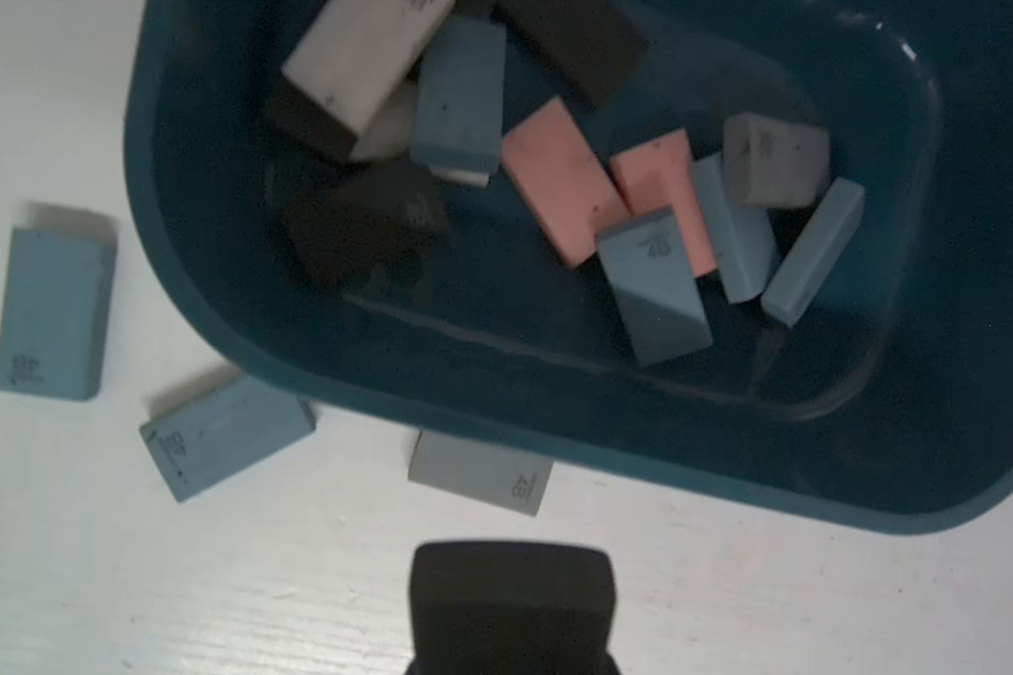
> If the camera turned toward the light blue eraser at (x=826, y=232) and badly overshot, from which edge of the view would the light blue eraser at (x=826, y=232) leave, left or right?
left
> To correct an aim that landed on the grey eraser at (x=61, y=269) when the light blue eraser at (x=826, y=232) was the target, which way in the image should it move, left or right?
right
